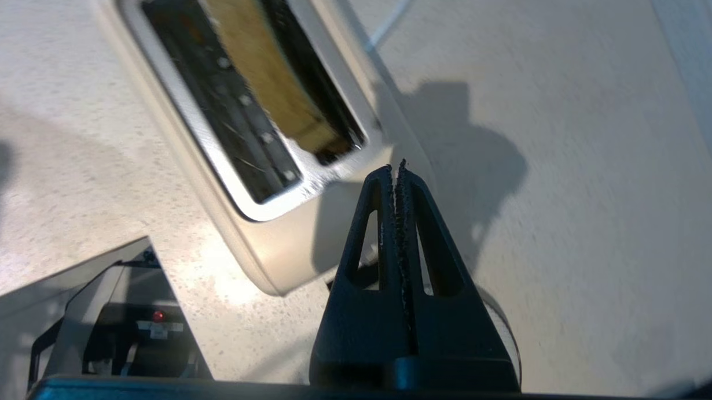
What's the distance from my viewpoint to the spot at pixel (x=272, y=17) in metres? Return JSON.
Answer: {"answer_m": 0.207}
So which is further, the spot at pixel (x=165, y=18) or the spot at pixel (x=494, y=113)? Return JSON.
Answer: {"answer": "spot at pixel (x=494, y=113)"}
The spot at pixel (x=148, y=357) nearer to the lens than the spot at pixel (x=318, y=260)? Return JSON.
Answer: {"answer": false}
Distance of the spot at pixel (x=65, y=150) from the lens in metres? Return JSON.
Answer: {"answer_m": 0.347}
Please report the distance between the lens and the spot at pixel (x=234, y=128). (Unit: metres) Return JSON.
Answer: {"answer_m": 0.210}
The spot at pixel (x=148, y=357) to the spot at pixel (x=65, y=150), how far in metres? Return JSON.
Answer: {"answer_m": 0.790}
If you stretched a string from the spot at pixel (x=165, y=18) straight to the spot at pixel (x=272, y=17), how long would it be in metres? Return JSON.
Answer: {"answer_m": 0.058}
